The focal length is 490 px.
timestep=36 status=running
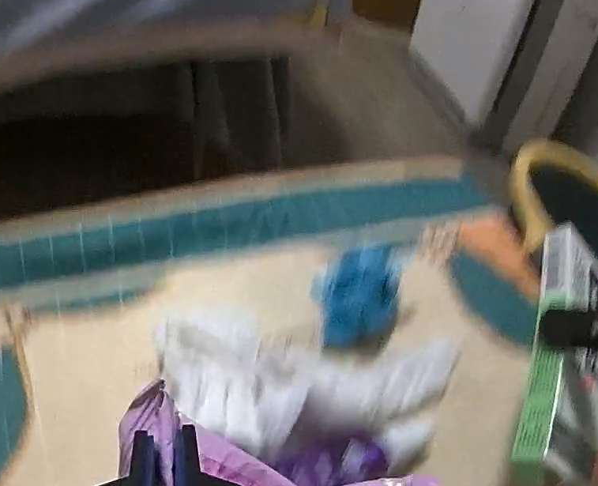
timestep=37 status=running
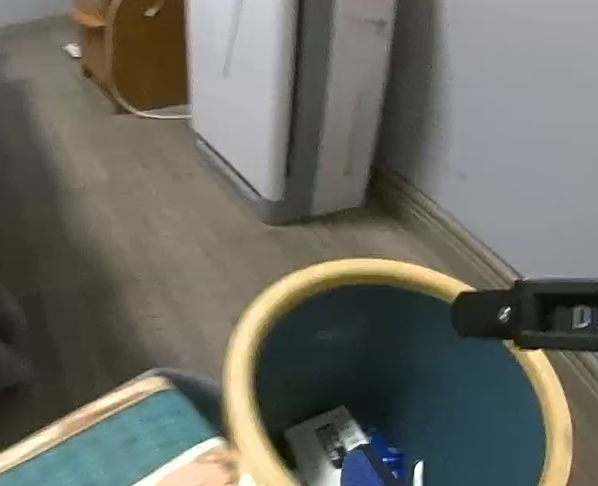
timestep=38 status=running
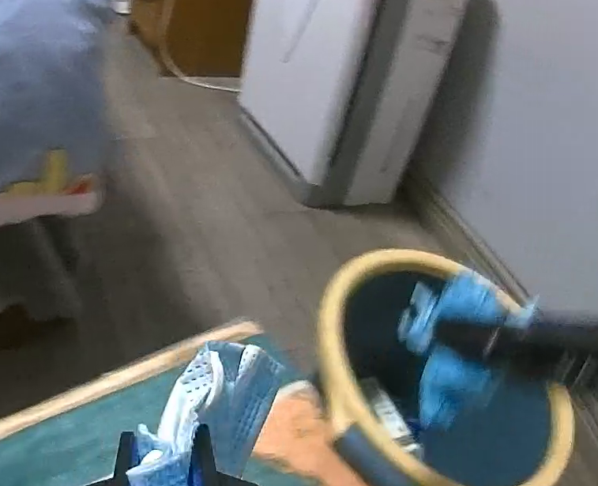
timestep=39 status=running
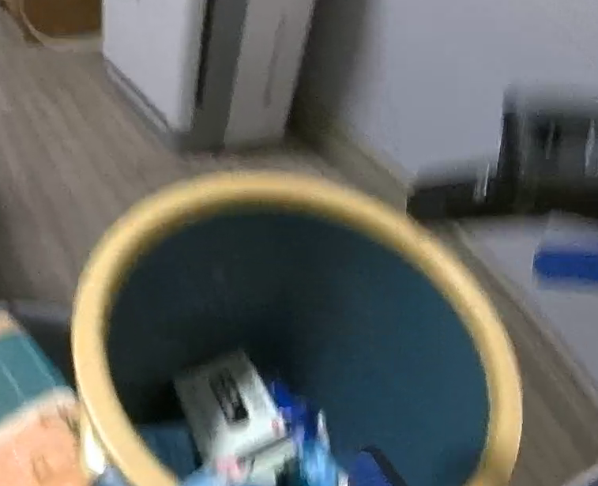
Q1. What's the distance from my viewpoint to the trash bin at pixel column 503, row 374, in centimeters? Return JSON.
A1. {"result_cm": 27.7}

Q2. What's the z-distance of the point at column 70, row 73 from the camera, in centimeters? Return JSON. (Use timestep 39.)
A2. {"result_cm": 97.4}

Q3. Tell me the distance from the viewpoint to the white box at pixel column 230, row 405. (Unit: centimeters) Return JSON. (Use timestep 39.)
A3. {"result_cm": 38.2}

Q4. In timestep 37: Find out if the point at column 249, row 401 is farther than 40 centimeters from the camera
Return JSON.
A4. {"result": false}

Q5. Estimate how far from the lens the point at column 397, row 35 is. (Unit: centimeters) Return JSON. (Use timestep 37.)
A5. {"result_cm": 87.2}

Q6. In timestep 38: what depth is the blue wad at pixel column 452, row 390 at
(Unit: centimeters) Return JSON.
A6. {"result_cm": 20.0}

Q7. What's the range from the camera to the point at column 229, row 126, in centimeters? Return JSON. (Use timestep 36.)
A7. {"result_cm": 58.9}

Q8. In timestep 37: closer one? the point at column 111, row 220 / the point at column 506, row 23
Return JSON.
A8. {"result": "point at column 506, row 23"}

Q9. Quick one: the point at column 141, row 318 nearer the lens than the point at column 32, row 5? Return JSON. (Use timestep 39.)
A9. {"result": true}

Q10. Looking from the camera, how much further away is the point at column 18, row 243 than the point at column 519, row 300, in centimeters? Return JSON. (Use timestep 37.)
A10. {"result_cm": 64.1}

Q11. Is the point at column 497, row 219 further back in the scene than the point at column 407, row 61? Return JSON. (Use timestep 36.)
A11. {"result": false}

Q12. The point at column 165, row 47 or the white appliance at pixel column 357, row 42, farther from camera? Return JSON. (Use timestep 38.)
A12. {"result": "point at column 165, row 47"}

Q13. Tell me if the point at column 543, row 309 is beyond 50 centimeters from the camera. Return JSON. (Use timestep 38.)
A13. {"result": true}

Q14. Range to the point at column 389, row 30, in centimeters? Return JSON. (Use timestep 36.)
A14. {"result_cm": 146.2}

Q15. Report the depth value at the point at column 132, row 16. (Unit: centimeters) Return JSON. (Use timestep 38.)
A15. {"result_cm": 150.7}

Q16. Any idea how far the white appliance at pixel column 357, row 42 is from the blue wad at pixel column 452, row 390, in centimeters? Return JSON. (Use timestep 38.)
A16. {"result_cm": 70.5}

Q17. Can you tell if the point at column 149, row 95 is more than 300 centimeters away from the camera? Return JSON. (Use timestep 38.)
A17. {"result": false}

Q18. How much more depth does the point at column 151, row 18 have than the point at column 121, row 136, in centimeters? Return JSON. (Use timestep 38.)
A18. {"result_cm": 29.8}

